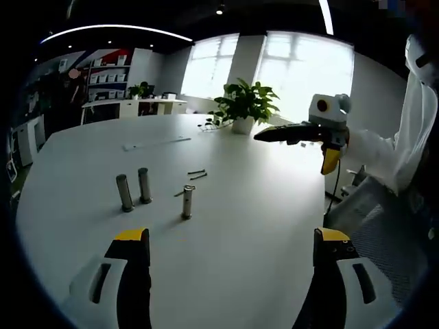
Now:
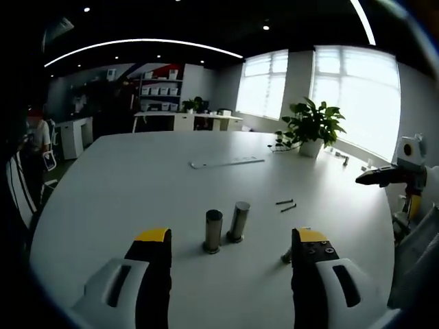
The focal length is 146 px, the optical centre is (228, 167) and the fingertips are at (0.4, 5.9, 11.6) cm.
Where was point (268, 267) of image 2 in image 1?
[168, 222]
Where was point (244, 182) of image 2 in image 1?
[165, 158]
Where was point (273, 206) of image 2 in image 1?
[185, 175]
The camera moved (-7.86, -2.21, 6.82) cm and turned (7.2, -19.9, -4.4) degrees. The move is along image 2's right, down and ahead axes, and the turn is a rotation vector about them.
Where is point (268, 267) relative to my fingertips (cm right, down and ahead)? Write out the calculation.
Match in image 1: (168, 222)
Lens distortion: too large to triangulate
Depth ~ 15.6 cm
Right of the camera ~ 5.3 cm
Down from the camera ~ 13.4 cm
From the fingertips = (right, down, depth) - fingertips = (5.3, 13.4, 15.6) - (0.4, 5.9, 11.6) = (4.9, 7.5, 4.0) cm
Between the fingers? no
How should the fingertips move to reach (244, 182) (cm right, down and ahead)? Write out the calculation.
Match in image 1: (165, 158)
Lens distortion: too large to triangulate
Depth ~ 37.6 cm
Right of the camera = (x - centre x) * depth / focal length = (244 - 228) * 37.6 / 146 = 4.1 cm
Down from the camera = (y - centre y) * depth / focal length = (182 - 167) * 37.6 / 146 = 3.9 cm
From the fingertips = (right, down, depth) - fingertips = (4.1, 3.9, 37.6) - (0.4, 5.9, 11.6) = (3.7, -2.0, 26.0) cm
Between the fingers? no
